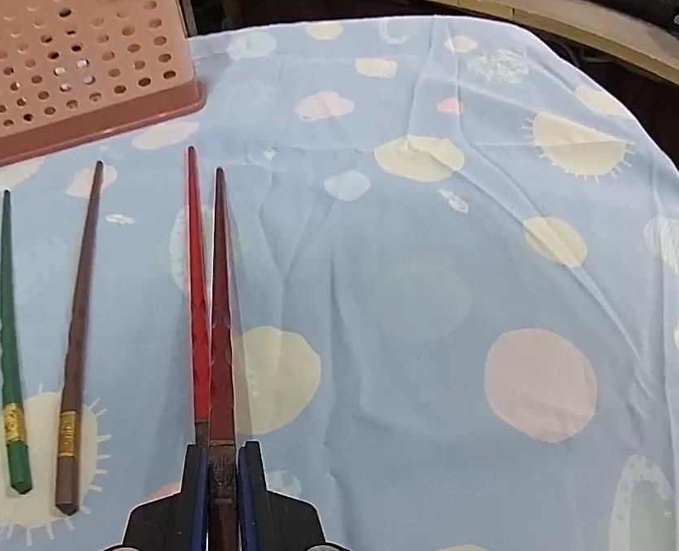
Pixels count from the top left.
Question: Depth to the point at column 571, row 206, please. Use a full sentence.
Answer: The point at column 571, row 206 sits 9.7 inches from the camera.

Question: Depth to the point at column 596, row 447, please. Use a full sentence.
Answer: The point at column 596, row 447 sits 6.1 inches from the camera.

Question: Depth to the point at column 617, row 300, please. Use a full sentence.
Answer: The point at column 617, row 300 sits 7.9 inches from the camera.

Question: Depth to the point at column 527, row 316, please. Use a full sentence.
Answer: The point at column 527, row 316 sits 7.8 inches from the camera.

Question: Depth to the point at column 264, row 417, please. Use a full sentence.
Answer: The point at column 264, row 417 sits 6.7 inches from the camera.

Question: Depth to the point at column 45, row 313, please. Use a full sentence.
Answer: The point at column 45, row 313 sits 8.3 inches from the camera.

